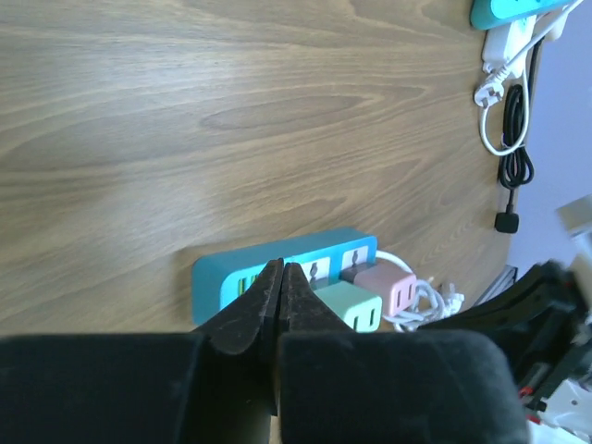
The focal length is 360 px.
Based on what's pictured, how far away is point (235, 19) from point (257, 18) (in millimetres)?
17

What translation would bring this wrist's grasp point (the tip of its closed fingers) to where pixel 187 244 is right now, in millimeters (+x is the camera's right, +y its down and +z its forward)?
(-60, -6, 66)

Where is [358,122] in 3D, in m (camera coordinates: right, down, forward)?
(0.050, -0.088, 0.305)

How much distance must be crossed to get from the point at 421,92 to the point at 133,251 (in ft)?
1.03

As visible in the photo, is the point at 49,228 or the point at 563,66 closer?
the point at 49,228

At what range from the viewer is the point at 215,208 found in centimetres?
22.4

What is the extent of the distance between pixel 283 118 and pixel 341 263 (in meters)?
0.11

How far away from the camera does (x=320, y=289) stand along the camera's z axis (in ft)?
0.80

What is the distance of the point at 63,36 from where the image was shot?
0.493 feet

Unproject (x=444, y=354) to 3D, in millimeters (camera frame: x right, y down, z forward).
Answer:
(13, 12, 33)

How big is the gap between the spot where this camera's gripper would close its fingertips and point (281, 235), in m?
0.12

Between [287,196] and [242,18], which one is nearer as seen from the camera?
[242,18]

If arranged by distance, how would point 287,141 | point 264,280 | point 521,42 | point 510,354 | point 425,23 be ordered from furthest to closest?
point 521,42, point 425,23, point 510,354, point 287,141, point 264,280

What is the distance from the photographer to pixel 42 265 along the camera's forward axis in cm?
16.4

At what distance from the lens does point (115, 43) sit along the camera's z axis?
0.16 metres

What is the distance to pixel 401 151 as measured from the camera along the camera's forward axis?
0.37 m

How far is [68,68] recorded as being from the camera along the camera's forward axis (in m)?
0.15

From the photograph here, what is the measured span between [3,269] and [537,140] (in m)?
0.83

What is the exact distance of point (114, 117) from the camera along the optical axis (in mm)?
171

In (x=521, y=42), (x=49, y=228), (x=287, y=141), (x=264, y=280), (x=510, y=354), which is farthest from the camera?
(x=521, y=42)

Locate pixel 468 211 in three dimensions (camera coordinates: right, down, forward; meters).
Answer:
(0.258, -0.024, 0.546)

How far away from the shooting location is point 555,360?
0.848ft

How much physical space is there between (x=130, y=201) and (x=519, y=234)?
0.83 m

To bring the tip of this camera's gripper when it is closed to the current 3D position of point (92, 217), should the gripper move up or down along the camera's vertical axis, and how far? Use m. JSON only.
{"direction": "up", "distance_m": 0.021}

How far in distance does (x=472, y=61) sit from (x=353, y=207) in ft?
0.88

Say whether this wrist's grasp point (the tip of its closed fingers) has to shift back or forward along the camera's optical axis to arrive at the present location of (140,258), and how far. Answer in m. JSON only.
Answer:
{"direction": "forward", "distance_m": 0.047}

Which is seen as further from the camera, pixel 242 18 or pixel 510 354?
pixel 510 354
